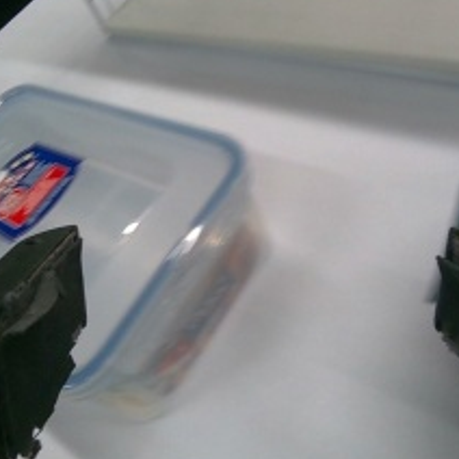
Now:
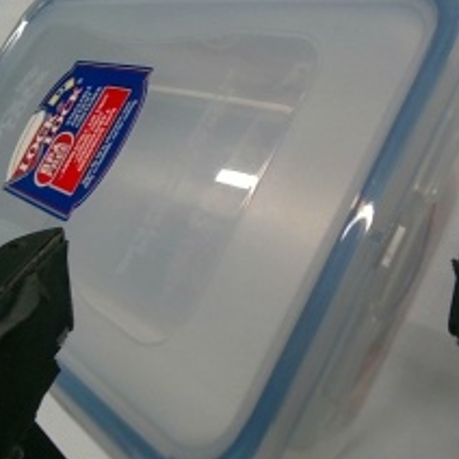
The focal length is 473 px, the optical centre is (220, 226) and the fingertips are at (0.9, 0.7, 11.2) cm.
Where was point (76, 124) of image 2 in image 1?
[29, 184]
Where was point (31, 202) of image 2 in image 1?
out of view
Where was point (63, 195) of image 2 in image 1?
[12, 228]
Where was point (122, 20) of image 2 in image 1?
[70, 121]
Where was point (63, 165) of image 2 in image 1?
[16, 208]
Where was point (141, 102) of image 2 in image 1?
[75, 178]
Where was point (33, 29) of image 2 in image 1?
[6, 108]
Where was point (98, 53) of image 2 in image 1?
[51, 139]
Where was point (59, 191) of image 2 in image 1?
[9, 225]
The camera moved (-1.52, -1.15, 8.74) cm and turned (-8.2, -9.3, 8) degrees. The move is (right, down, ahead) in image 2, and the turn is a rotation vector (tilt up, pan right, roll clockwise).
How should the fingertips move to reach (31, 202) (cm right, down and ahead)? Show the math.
Same point in image 1: out of view, so can't triangulate
Depth ≈ 15.3 cm
Right of the camera = (x − centre x) × depth ÷ focal length = (31 − 220) × 15.3 ÷ 473 = -6.1 cm
Down from the camera = (y − centre y) × depth ÷ focal length = (202 − 226) × 15.3 ÷ 473 = -0.8 cm
Offset = (right, down, depth) − fingertips = (-6.1, -0.8, 15.3) − (0.9, 0.7, 11.2) = (-7.0, -1.5, 4.1) cm
Between the fingers? no
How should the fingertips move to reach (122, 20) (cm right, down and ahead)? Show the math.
Same point in image 1: (70, 121)
Lens distortion: small
Corrected for the turn = (70, 121) rotated by (8.2, 9.3, -8) degrees = (129, 70)
Disparity in y = 70 − 20 = 50 px
Pixels from centre = 70 − 226 = -156 px
Depth = (focal length × move down − pixels from centre × move ahead) ÷ disparity = (473 × (-1.15) − (-156) × 8.74) ÷ 50 = (-543.95 − (-1363.44)) ÷ 50 = 819.49 ÷ 50 = 16.4 cm
Right of the camera = (x − centre x) × depth ÷ focal length = (122 − 220) × 16.4 ÷ 473 = -3.4 cm
Down from the camera = (y − centre y) × depth ÷ focal length = (20 − 226) × 16.4 ÷ 473 = -7.1 cm
Offset = (right, down, depth) − fingertips = (-3.4, -7.1, 16.4) − (0.9, 0.7, 11.2) = (-4.3, -7.8, 5.2) cm
Between the fingers? no
